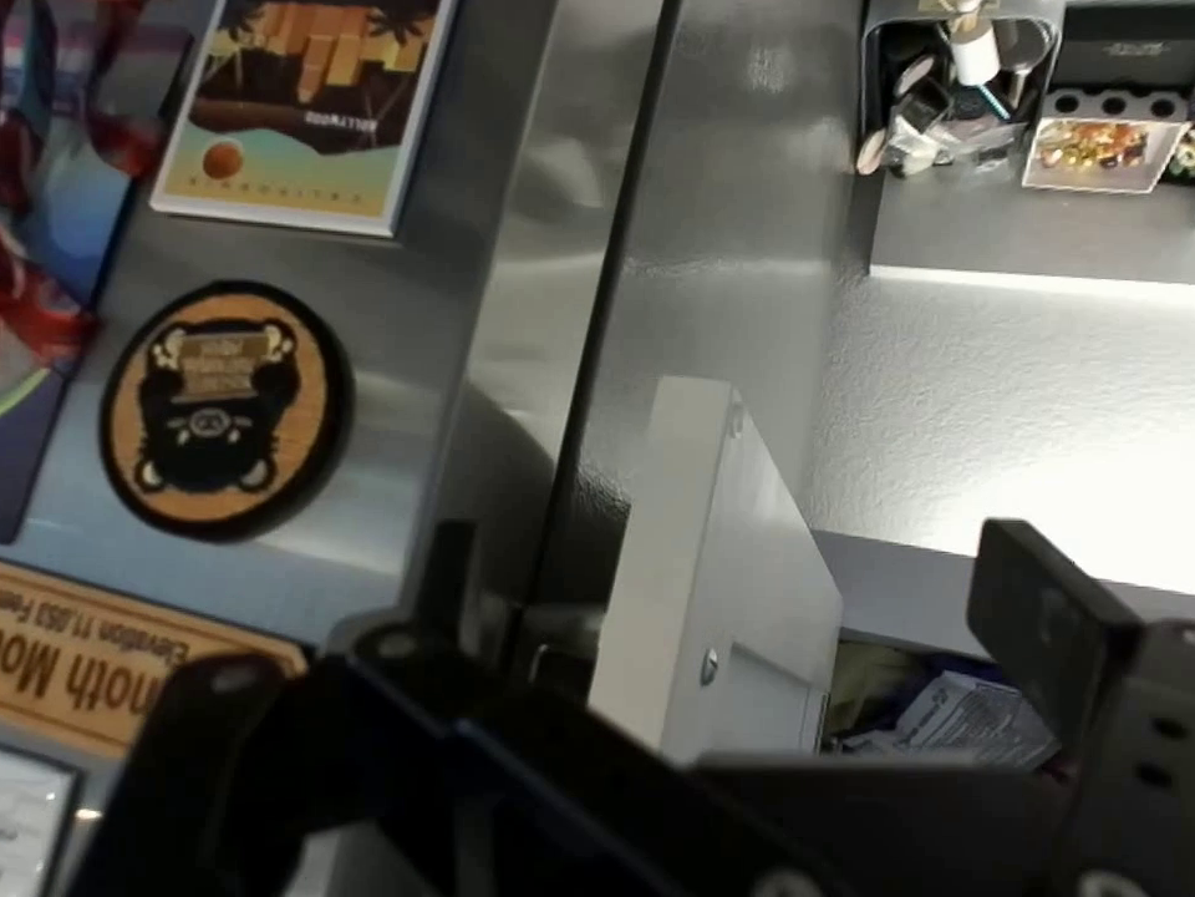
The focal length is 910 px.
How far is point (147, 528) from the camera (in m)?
0.20
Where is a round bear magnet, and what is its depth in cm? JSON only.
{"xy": [228, 411], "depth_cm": 20.4}
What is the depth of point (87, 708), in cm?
19.3
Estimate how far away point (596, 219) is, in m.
0.26
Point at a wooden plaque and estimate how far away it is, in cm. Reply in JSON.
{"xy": [32, 634], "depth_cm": 20.0}
